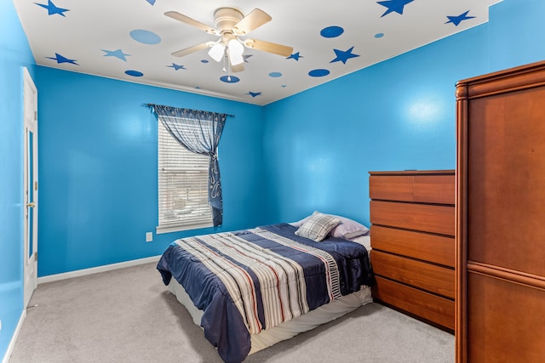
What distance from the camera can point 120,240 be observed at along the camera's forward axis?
3814 mm

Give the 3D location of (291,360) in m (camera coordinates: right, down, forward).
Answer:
(0.13, 1.23, 1.94)

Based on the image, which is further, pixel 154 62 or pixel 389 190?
pixel 154 62

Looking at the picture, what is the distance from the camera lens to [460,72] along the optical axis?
2.61m

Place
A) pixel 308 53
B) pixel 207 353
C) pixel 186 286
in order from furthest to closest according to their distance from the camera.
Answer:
1. pixel 308 53
2. pixel 186 286
3. pixel 207 353

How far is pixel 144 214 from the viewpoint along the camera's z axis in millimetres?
3996

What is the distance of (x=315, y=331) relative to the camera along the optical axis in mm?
2311

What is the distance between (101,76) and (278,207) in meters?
3.16

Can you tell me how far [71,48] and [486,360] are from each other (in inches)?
154

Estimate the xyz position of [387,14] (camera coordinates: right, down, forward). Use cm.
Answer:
(94, -137, 231)

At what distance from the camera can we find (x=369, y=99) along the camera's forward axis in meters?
3.44

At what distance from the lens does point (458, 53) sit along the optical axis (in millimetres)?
2611

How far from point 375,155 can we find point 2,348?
11.8 feet

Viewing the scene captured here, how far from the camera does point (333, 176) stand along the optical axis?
12.7 ft

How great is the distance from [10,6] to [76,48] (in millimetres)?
836

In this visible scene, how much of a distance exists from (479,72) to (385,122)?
3.23 feet

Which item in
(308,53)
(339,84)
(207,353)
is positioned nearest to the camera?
(207,353)

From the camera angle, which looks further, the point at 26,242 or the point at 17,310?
the point at 26,242

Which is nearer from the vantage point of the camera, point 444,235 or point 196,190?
point 444,235

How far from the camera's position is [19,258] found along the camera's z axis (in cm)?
234

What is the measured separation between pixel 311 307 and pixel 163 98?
345 cm

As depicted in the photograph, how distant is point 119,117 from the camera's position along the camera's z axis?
3795 millimetres

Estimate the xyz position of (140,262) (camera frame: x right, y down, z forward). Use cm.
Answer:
(-184, 113, 396)
